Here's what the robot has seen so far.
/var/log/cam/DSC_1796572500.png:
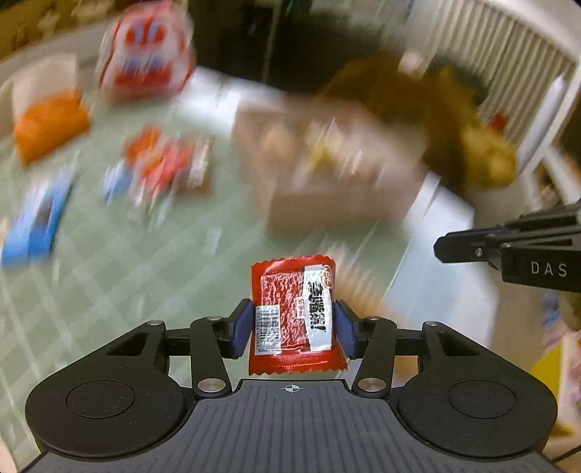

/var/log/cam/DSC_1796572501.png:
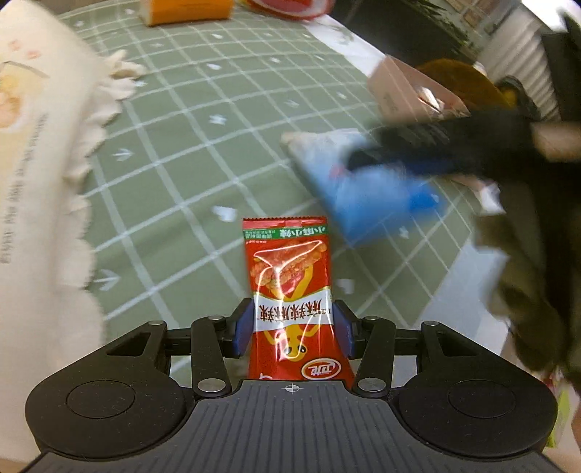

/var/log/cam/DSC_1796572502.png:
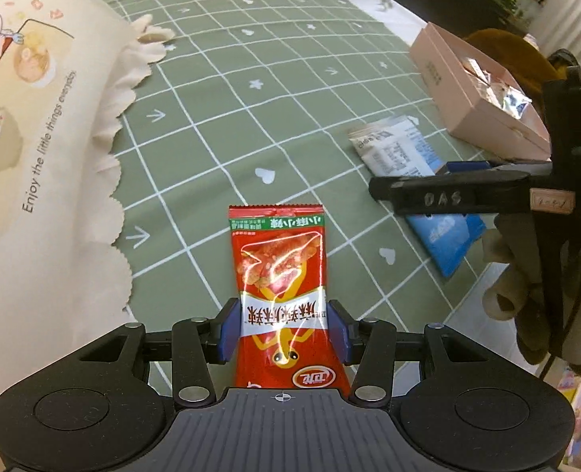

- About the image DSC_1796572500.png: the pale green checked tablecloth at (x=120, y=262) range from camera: 9.0 inches
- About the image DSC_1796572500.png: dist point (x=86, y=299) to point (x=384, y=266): 12.1 inches
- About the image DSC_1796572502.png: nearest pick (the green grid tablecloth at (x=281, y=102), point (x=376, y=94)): the green grid tablecloth at (x=281, y=102)
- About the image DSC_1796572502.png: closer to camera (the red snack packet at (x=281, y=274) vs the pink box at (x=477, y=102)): the red snack packet
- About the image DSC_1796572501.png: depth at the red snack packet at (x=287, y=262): 6.4 inches
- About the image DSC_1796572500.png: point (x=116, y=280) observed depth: 8.5 inches
